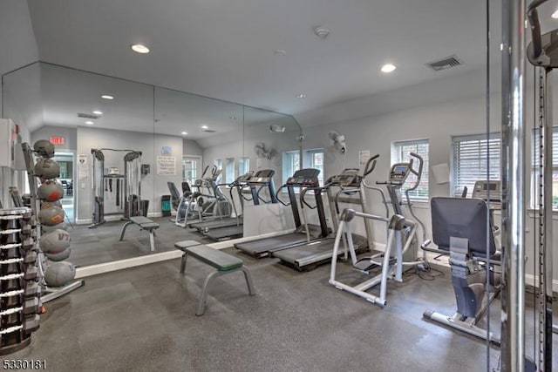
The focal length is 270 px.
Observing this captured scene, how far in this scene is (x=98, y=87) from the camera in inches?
163

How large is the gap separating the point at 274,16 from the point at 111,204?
16.1 ft

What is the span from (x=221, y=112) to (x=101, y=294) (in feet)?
12.2

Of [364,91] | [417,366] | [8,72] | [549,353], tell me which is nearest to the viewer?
[549,353]

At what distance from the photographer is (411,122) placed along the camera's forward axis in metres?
4.54

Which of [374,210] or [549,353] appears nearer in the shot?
[549,353]

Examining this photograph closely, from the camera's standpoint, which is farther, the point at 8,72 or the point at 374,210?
the point at 374,210

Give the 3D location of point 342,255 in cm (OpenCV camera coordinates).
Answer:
(103, 114, 445)

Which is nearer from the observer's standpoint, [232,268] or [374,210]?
[232,268]

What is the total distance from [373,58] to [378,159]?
215 cm

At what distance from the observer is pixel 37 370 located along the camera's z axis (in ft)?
6.27

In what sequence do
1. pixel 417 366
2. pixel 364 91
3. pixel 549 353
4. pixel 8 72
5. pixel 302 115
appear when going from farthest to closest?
pixel 302 115
pixel 364 91
pixel 8 72
pixel 417 366
pixel 549 353

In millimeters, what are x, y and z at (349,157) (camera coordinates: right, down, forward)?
(1413, -579, 5492)

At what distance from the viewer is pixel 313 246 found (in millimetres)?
4539

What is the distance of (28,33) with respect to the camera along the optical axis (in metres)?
2.70

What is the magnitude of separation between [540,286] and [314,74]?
135 inches

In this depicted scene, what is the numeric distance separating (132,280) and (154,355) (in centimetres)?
173

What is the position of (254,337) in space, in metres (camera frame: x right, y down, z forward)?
(-0.21, 1.28, 2.29)

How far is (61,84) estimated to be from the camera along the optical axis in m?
3.97

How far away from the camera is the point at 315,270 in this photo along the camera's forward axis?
12.9 ft

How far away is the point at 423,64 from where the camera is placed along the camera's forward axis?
340 cm

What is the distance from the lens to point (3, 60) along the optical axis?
2.90 metres

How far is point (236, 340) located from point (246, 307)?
1.87ft
